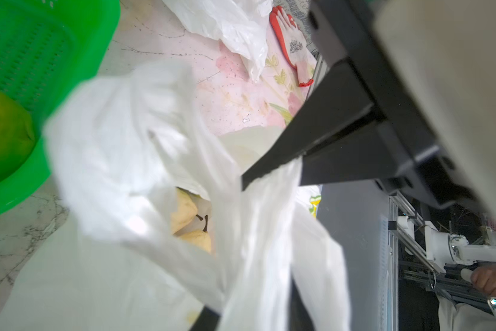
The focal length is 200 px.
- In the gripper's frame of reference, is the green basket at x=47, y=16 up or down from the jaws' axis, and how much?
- up: 11.1 centimeters
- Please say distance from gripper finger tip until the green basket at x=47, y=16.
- 36.3 centimeters
